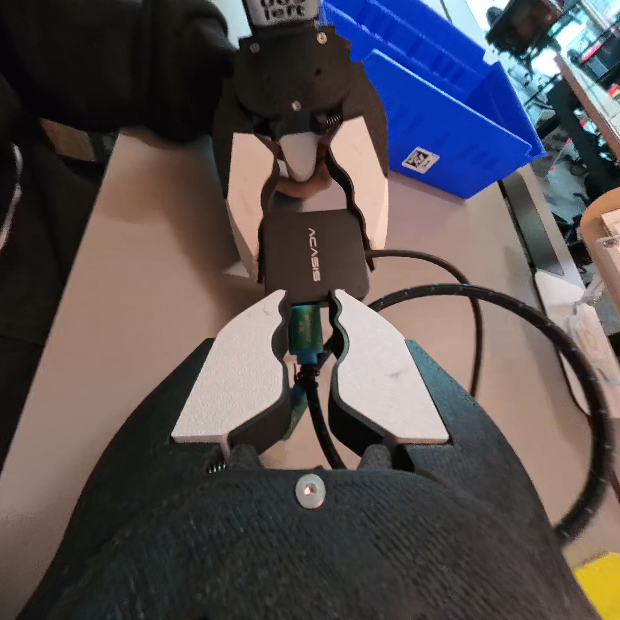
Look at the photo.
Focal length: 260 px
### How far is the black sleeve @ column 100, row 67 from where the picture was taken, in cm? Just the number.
20.2

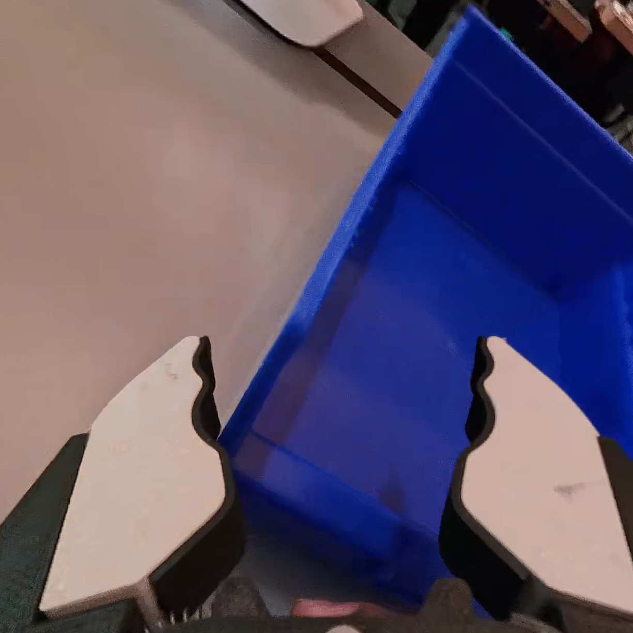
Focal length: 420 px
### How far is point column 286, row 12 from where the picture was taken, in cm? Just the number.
37.5

